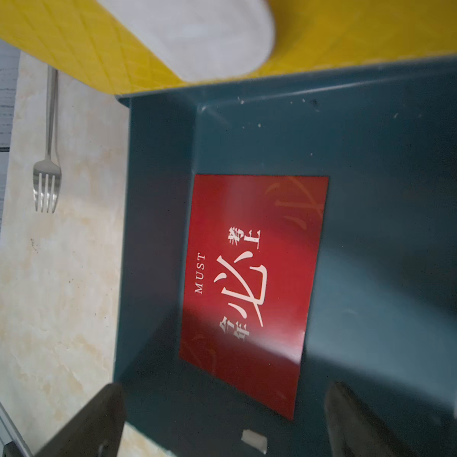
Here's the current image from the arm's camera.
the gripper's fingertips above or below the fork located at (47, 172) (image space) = below
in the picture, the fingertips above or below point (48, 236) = below
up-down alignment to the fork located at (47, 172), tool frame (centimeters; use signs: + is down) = -1.9
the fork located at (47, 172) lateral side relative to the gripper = left
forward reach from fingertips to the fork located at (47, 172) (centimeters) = 25.4
